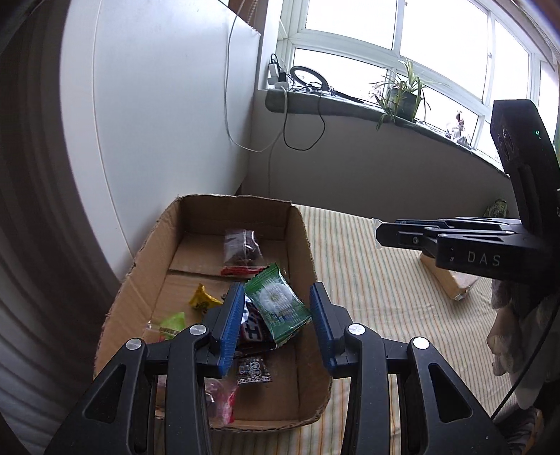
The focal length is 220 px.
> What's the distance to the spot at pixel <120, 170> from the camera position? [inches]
6.7 inches, roughly.
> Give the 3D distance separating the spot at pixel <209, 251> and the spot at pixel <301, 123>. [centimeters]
Somewhere around 54.6 centimeters.
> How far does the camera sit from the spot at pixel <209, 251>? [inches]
Roughly 10.9 inches from the viewpoint.
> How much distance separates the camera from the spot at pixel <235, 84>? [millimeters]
Around 428 millimeters.
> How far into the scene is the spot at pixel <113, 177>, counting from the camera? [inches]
The depth is 6.3 inches.
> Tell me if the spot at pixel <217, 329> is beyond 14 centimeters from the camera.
No
